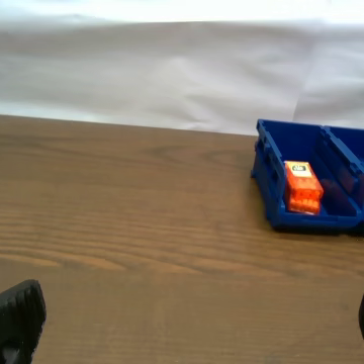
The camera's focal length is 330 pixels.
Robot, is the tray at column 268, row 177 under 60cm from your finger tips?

yes

